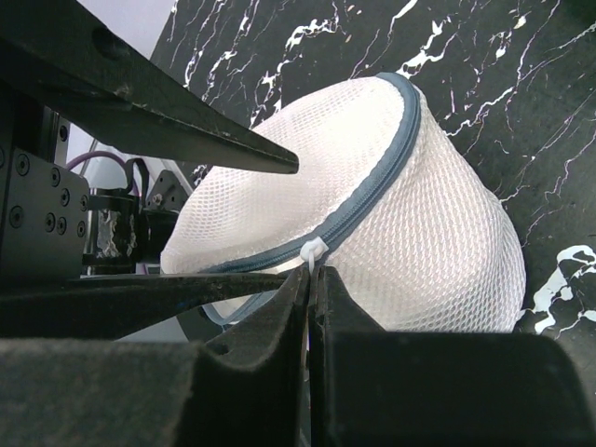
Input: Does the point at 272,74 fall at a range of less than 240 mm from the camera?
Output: No.
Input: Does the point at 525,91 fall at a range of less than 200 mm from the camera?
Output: No.
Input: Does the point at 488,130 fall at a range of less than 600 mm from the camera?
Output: Yes.
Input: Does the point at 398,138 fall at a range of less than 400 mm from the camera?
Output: Yes.
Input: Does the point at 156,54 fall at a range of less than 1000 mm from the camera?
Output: Yes.
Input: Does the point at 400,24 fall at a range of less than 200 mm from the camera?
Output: No.
